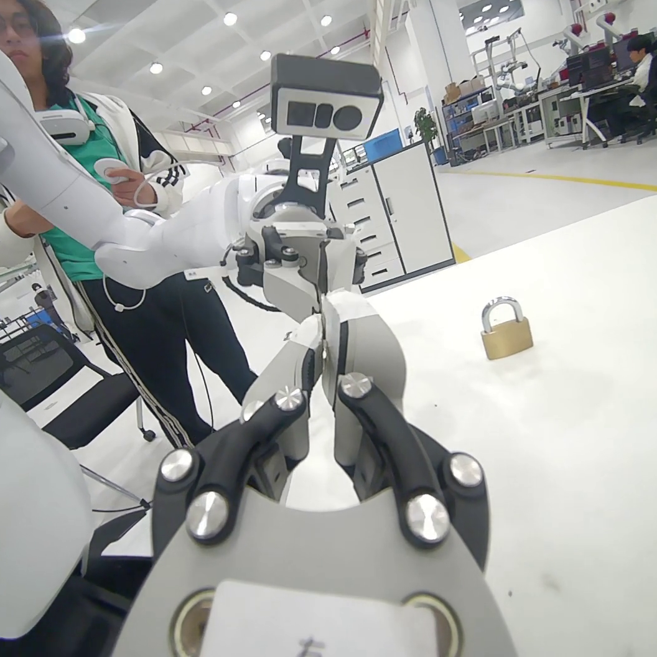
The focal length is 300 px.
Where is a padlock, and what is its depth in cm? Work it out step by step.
Position in the image: (507, 330)
Opposite edges: (481, 333), (528, 320)
Size in the image = √((528 - 481)² + (333 - 320)²) = 49 px
Actual size ≈ 4.4 cm
Depth = focal length · actual size / size in the image = 300 · 4.4 / 49 = 26.9 cm
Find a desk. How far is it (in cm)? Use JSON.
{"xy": [591, 404], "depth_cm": 21.2}
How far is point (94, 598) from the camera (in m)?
0.52
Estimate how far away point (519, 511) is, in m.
0.17
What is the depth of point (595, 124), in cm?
369.7
